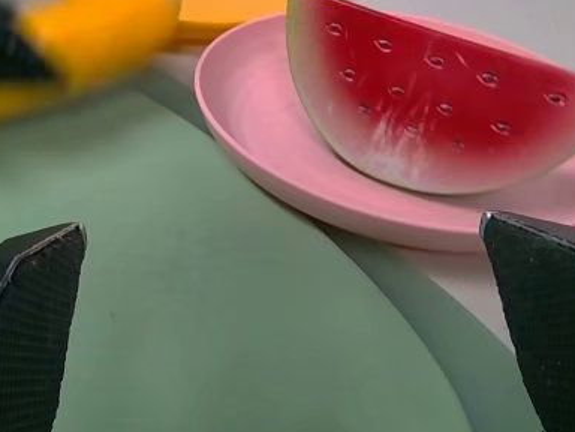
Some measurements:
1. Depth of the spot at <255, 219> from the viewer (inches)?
9in.
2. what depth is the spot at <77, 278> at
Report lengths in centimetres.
10cm.
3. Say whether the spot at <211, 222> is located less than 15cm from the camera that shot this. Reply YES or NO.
NO.
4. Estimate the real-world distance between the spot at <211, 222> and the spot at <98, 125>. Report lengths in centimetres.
8cm.
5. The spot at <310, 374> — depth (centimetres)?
18cm.
